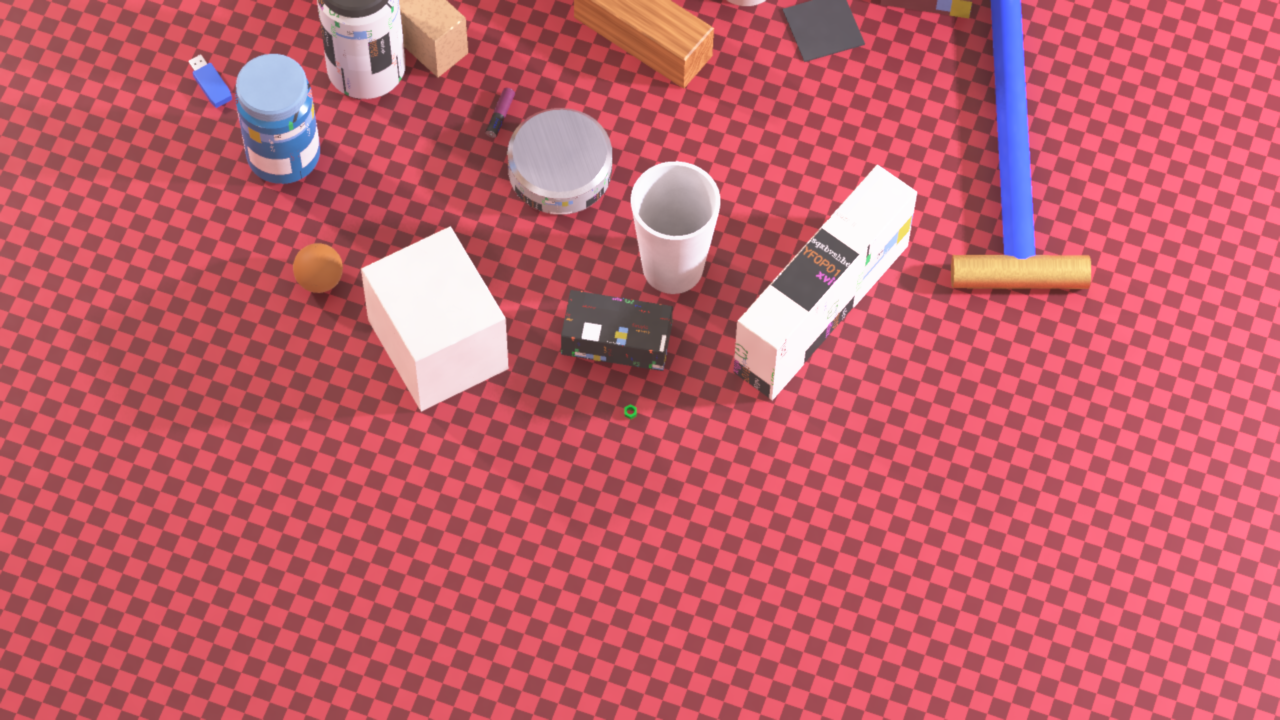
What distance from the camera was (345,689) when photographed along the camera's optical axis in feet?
8.33

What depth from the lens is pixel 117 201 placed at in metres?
2.73

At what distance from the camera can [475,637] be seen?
100.78 inches

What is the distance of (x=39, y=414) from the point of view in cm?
264.0

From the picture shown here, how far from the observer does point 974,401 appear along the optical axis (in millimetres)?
2653

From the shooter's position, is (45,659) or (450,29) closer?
(45,659)

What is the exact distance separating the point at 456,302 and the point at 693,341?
207 millimetres

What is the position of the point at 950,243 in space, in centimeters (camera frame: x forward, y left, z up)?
(271.5, -25.3, 9.5)

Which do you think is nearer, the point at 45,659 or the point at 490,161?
the point at 45,659

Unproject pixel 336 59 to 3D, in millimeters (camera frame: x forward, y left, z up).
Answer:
(2721, 248, 245)

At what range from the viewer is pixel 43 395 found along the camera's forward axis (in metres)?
2.65

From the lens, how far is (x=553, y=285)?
269.5 cm

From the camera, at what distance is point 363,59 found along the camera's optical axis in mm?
2708

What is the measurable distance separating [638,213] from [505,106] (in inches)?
7.59

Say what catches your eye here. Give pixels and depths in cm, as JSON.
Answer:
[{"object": "box", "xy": [616, 330], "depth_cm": 263.9}, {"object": "cup", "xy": [674, 224], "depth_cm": 268.8}]

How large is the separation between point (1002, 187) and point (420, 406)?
0.51 m

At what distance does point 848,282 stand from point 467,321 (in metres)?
0.30
